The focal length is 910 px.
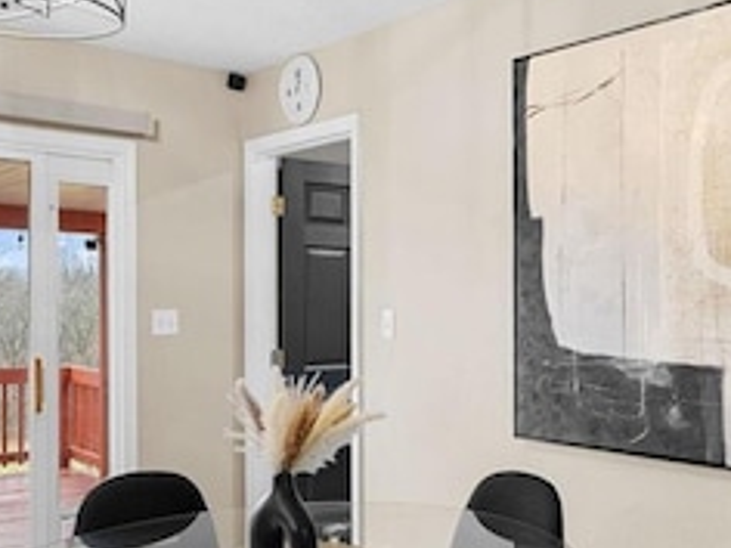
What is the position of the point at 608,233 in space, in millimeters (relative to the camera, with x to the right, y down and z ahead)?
(768, -128, 2755)

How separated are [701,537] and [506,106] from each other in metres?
1.61

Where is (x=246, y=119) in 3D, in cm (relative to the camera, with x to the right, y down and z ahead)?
(-55, -78, 475)

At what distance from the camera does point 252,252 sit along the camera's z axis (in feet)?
15.5

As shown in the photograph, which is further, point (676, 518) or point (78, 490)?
point (78, 490)

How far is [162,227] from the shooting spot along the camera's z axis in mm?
4534

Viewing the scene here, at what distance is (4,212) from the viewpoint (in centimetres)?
421

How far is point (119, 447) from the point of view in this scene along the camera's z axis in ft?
14.4

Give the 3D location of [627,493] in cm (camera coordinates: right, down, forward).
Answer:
(82, 69, 274)

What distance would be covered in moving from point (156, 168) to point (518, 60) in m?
2.04

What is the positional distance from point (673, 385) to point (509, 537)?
0.64m

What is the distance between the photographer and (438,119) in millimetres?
3541

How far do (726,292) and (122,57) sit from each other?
10.1 feet

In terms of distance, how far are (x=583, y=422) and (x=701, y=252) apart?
2.36 feet

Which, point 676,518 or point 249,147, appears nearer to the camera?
point 676,518

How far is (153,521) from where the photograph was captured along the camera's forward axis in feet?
9.44

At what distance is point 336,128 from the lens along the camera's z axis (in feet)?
13.5

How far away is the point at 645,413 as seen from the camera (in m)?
2.64

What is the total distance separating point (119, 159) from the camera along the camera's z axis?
444 centimetres

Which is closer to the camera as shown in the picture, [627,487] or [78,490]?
[627,487]

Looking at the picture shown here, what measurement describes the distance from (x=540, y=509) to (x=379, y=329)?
151 centimetres
